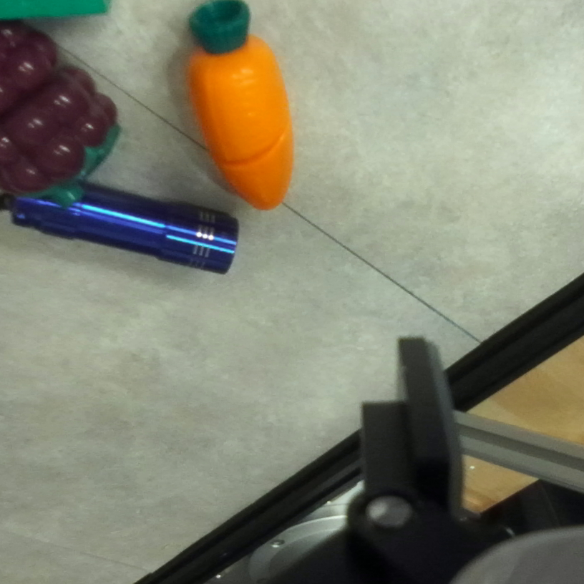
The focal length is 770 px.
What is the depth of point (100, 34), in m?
0.273
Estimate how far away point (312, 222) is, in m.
0.348
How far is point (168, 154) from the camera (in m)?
0.312
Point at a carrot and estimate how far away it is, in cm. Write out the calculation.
Position in the image: (245, 116)
Edge pixels: (194, 116), (287, 93)
Size in pixels = √((287 - 194)² + (116 - 93)²) = 96 px
True size ≈ 3.4 cm
Depth = focal length · true size / size in pixels = 770 · 3.4 / 96 = 27.3 cm
